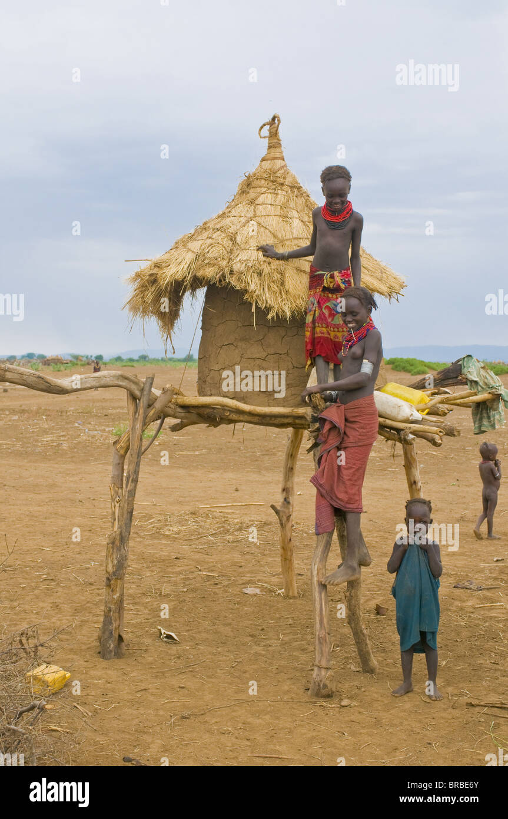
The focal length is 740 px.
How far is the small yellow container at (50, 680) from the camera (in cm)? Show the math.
Edge pixels: (25, 677), (70, 677)
Actual size ~ 30.7 cm
Size in pixels = 70 - 25 = 45 px
Distance from the camera = focal length * actual size / size in pixels = 740 * 30.7 / 45 = 504.8 cm
